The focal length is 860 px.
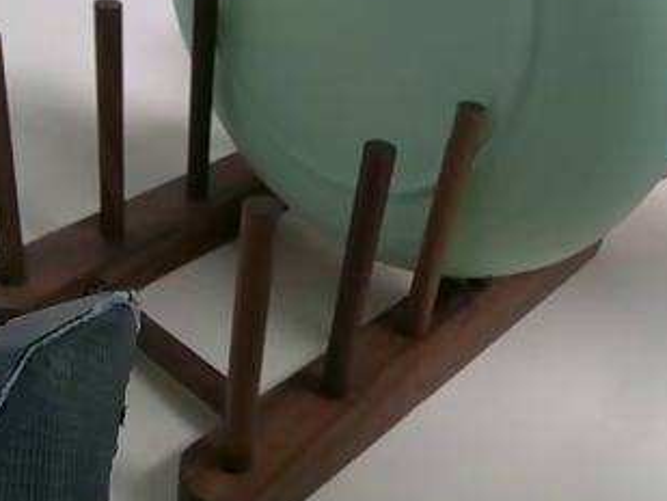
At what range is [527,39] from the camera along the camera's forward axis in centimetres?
20.5

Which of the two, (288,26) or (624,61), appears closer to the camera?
(624,61)

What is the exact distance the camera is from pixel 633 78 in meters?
0.20

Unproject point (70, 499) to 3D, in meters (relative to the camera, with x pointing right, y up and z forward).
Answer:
(-0.025, -0.024, 0.081)

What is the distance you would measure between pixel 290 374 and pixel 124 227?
83 millimetres

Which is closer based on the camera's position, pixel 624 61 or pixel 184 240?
pixel 624 61

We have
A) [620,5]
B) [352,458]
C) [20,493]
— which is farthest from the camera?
[352,458]

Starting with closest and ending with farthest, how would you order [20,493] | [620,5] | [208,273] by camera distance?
[20,493] → [620,5] → [208,273]

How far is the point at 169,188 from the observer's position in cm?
30.6

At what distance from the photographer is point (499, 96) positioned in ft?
0.71

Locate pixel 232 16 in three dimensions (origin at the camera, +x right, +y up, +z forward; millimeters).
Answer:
(-32, 74, 268)

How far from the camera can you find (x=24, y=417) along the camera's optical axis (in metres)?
0.07

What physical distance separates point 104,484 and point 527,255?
0.18 m

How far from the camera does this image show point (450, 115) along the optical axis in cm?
22.8

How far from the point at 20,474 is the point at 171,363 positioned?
0.594ft

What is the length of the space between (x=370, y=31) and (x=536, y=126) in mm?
54

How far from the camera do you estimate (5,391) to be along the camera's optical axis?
7.1 cm

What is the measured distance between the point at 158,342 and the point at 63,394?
0.17m

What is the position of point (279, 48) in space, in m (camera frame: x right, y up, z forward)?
(-0.016, 0.061, 0.260)

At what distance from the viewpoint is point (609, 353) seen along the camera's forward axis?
29.4 centimetres

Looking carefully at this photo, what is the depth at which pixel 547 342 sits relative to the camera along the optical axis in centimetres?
29.4

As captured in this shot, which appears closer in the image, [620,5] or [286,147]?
[620,5]

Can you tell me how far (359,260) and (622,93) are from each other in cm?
7.5
